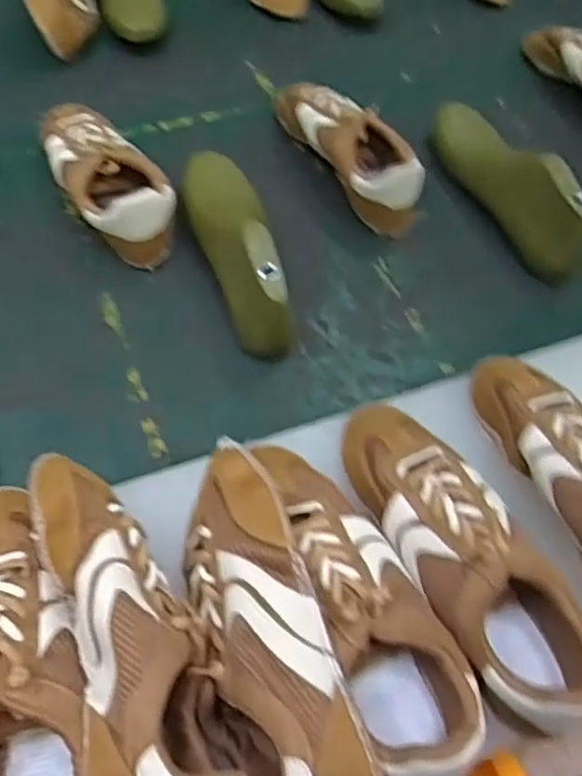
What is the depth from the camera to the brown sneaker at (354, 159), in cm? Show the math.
Edge pixels: (289, 85), (409, 229)
Actual span across the line of sight: about 20.0 cm
Apparent span = sqrt((409 - 289)^2 + (229 - 85)^2) = 187 px
Focal length: about 670 px
Distance = focal length * actual span / apparent span = 670 * 20.0 / 187 = 71.7 cm
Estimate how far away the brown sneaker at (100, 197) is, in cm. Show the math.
Edge pixels: (43, 116), (171, 246)
Actual span across the line of sight: about 18.3 cm
Apparent span = sqrt((171 - 43)^2 + (246 - 116)^2) = 182 px
Distance = focal length * actual span / apparent span = 670 * 18.3 / 182 = 67.4 cm
